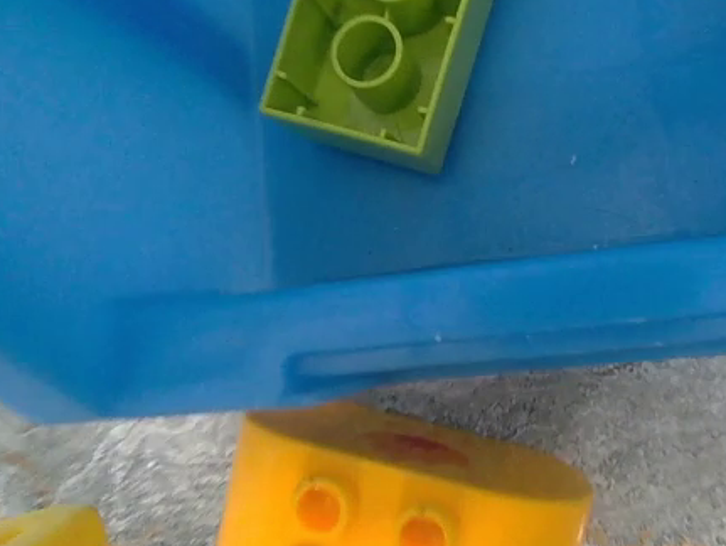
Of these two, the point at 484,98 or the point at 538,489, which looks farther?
the point at 484,98

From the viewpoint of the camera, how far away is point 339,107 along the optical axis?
0.138 meters

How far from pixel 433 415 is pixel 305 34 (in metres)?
0.081

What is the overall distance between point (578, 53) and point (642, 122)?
0.062 ft

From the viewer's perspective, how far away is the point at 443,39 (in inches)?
5.21

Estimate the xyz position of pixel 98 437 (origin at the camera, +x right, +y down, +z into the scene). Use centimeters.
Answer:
(-6.2, 3.9, 15.9)

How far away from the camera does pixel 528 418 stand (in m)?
0.130

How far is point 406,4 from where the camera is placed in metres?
0.124

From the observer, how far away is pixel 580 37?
12.7 cm

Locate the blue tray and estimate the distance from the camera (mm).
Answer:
(590, 319), 76 mm

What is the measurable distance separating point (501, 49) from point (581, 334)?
0.076 m

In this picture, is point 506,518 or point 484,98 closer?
point 506,518

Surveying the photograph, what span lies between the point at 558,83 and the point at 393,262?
4.9cm

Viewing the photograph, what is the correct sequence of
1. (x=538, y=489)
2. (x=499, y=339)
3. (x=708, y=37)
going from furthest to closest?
1. (x=708, y=37)
2. (x=538, y=489)
3. (x=499, y=339)

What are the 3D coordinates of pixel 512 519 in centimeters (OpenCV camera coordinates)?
(2.2, 3.6, 9.3)

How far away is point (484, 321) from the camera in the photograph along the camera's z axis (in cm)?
8.0

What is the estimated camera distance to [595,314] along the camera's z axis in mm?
76

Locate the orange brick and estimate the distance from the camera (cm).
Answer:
(396, 538), 9.4 cm

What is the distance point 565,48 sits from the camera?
12.8 centimetres
